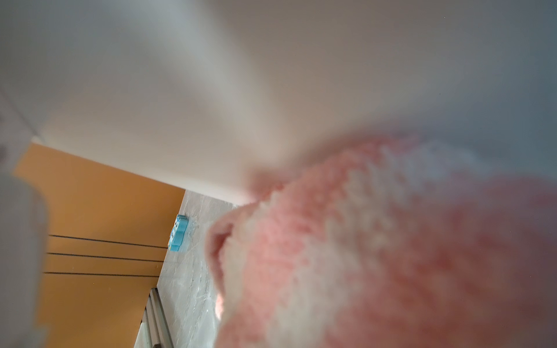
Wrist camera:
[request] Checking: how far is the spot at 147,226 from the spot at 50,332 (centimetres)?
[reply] Roughly 26.6 centimeters.
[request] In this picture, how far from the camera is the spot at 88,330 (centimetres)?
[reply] Roughly 47.1 centimeters.
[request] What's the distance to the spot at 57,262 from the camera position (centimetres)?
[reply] Roughly 44.9 centimeters.
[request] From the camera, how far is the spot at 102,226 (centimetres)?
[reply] Roughly 49.7 centimeters.
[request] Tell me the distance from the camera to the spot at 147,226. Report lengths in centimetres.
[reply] Roughly 54.7 centimeters.
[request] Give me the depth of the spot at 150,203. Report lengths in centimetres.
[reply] Roughly 55.4 centimeters.
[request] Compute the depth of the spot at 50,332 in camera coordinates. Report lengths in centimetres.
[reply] Roughly 43.7 centimeters.
